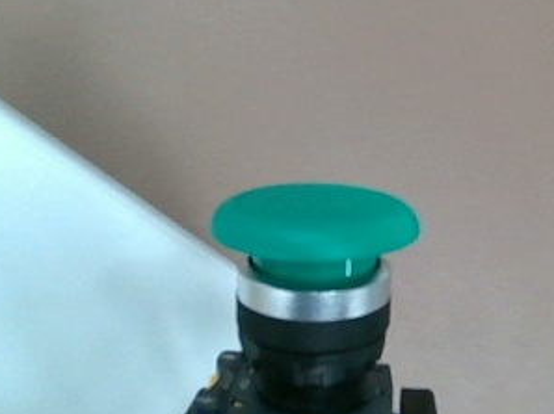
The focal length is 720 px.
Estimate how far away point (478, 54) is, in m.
0.416
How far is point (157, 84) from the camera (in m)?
0.396
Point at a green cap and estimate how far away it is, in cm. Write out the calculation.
Location: (309, 234)
Opposite edges: (214, 236), (415, 236)
Size in pixels = 415 - 214 = 201 px
Actual size: about 3.8 cm
Depth = focal length * actual size / size in pixels = 720 * 3.8 / 201 = 13.6 cm
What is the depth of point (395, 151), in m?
0.400
